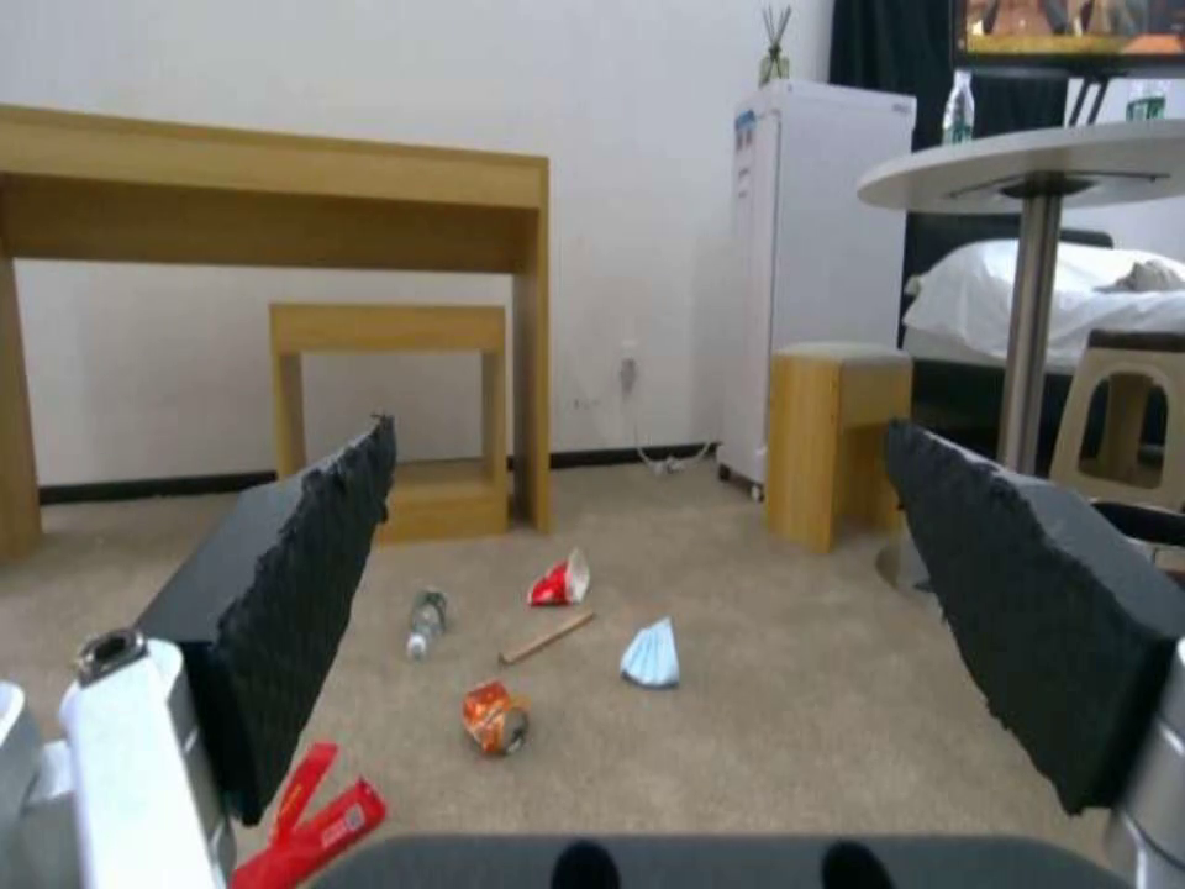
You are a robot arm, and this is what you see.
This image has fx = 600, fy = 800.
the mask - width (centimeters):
9.5
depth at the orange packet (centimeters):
83.8
